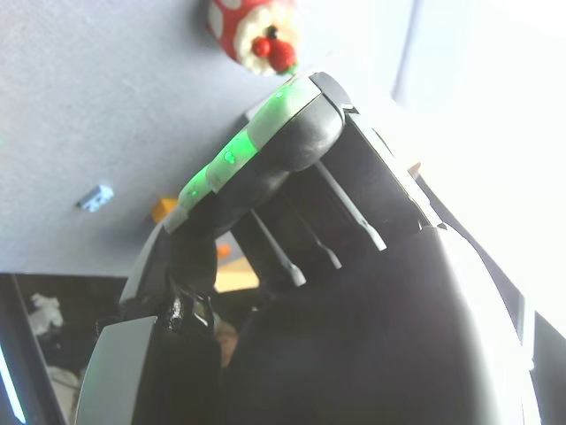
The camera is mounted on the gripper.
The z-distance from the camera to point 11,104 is 20.5 centimeters.
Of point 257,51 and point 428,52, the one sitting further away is point 428,52.
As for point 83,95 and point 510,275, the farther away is point 510,275.
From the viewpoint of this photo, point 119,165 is 31.0 centimeters away.
